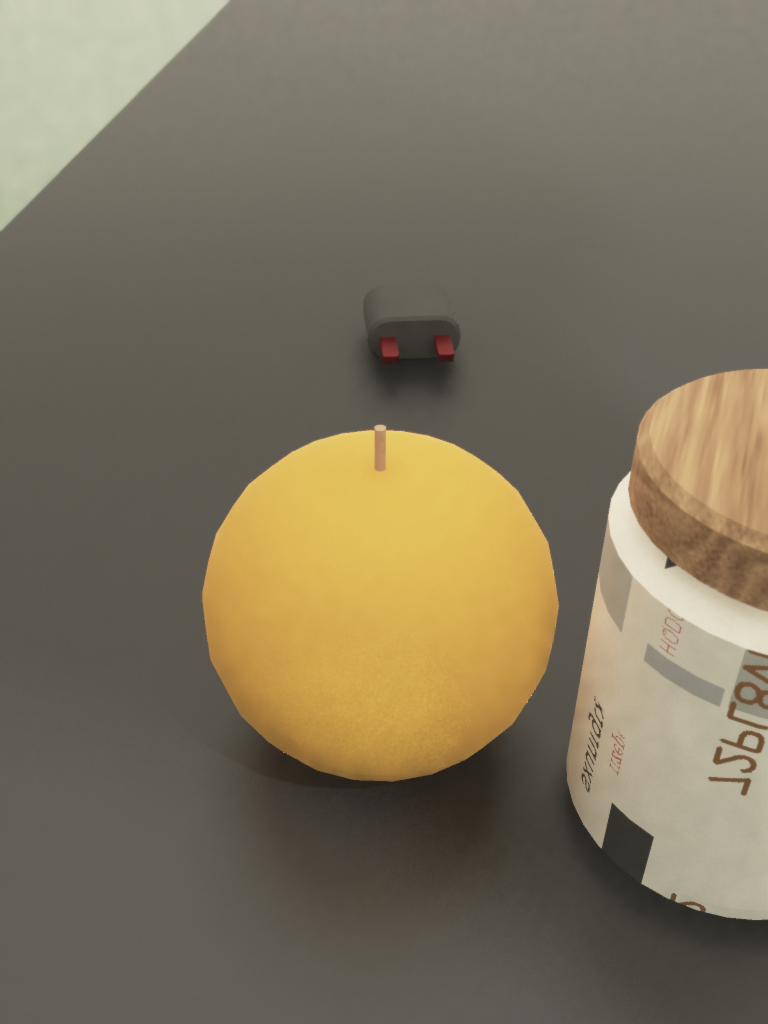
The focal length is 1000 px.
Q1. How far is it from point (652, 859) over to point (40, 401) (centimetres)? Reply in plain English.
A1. Looks like 28.4 cm.

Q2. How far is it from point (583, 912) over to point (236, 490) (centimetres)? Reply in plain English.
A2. Looks like 18.1 cm.

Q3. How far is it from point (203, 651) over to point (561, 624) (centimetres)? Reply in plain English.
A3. Looks like 10.2 cm.

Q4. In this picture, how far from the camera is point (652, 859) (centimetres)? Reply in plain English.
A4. Approximately 20.8 cm.

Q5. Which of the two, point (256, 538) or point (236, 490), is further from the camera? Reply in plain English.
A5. Point (236, 490) lies farther out.

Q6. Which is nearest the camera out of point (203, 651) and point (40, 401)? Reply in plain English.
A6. The nearer one is point (203, 651).

